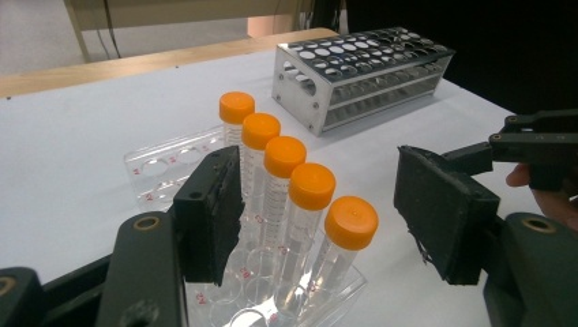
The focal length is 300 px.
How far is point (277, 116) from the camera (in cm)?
38.0
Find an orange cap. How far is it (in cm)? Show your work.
Position in the image: (311, 181)
Endpoints: (304, 207), (318, 164)
Apparent size = sqrt((318 - 304)^2 + (207 - 164)^2) = 45 px
Physical size: about 2.1 cm
Depth = focal length * physical size / apparent size = 300 * 2.1 / 45 = 14.0 cm
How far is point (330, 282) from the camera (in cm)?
15.4
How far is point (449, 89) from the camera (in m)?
0.494
